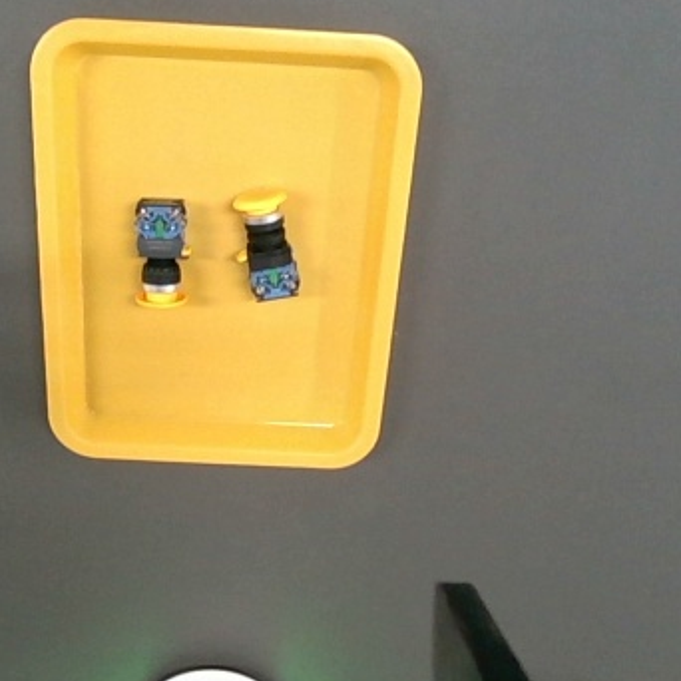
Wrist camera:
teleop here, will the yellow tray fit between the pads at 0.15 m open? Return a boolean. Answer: false
